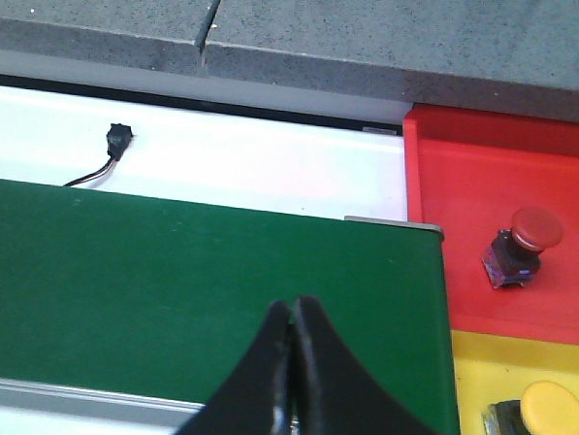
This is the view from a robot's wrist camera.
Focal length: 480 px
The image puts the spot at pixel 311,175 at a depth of 49 cm.
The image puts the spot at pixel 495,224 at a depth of 47 cm.
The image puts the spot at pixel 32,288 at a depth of 33 cm.
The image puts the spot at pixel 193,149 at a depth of 50 cm.
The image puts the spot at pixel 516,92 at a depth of 46 cm.
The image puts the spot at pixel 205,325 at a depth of 32 cm.
